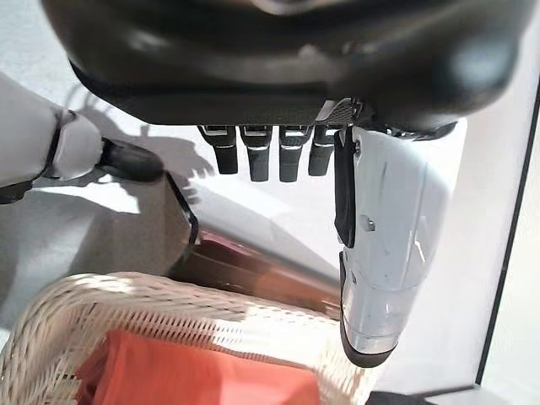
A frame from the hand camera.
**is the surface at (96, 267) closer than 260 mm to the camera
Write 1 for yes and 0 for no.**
0

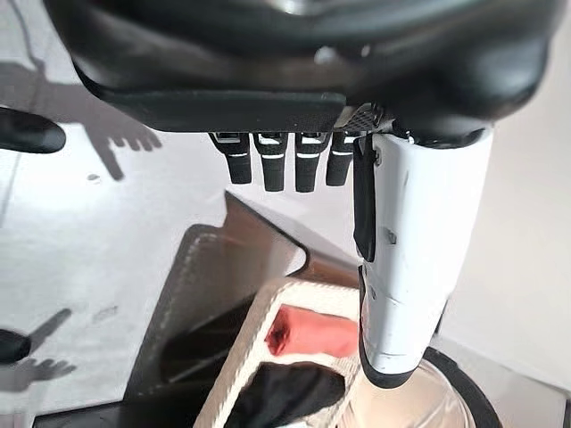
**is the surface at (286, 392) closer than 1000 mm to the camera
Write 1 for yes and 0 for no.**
1

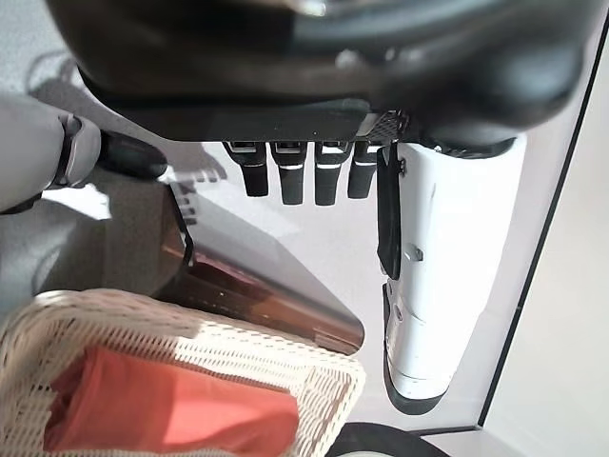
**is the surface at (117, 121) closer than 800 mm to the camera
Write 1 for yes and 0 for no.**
1

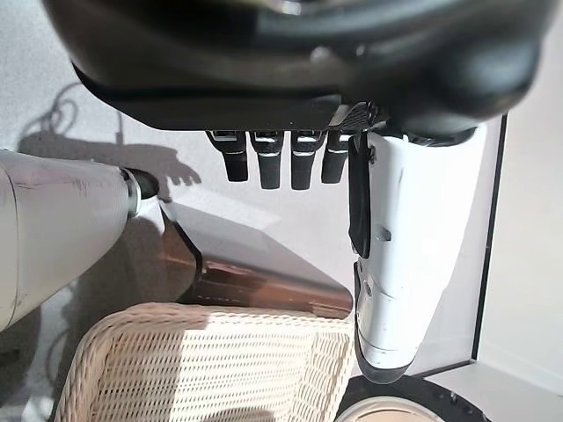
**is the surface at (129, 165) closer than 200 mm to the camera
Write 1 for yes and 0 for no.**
0

